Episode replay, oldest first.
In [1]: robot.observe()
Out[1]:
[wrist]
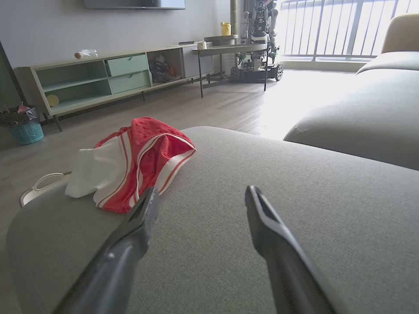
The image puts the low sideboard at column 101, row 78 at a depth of 1.95 meters.
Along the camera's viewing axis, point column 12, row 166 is 1.29 meters out.
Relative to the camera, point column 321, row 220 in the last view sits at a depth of 0.25 meters.
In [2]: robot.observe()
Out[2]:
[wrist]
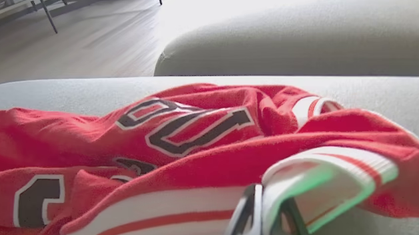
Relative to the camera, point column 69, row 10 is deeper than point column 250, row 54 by 2.13 meters.
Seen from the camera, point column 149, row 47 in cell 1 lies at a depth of 2.52 meters.
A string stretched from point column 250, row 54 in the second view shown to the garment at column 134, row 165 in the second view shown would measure 0.41 meters.
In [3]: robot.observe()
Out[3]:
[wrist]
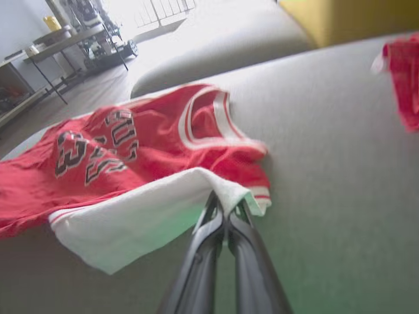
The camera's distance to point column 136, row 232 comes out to 0.13 meters.
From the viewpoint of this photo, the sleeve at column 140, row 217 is 0.12 meters away.
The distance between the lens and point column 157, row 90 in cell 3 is 0.65 meters.
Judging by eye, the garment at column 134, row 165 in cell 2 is 0.20 meters from the camera.
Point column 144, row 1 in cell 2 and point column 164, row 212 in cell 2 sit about 2.66 meters from each other.
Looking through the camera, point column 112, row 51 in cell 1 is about 2.24 meters away.
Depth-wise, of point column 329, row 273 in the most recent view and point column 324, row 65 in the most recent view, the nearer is point column 329, row 273 in the most recent view.
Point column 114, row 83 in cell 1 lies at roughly 2.03 meters from the camera.
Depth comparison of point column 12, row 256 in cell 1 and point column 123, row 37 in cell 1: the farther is point column 123, row 37 in cell 1.
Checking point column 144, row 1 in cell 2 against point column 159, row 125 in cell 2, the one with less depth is point column 159, row 125 in cell 2.
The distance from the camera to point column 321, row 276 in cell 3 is 0.13 meters.
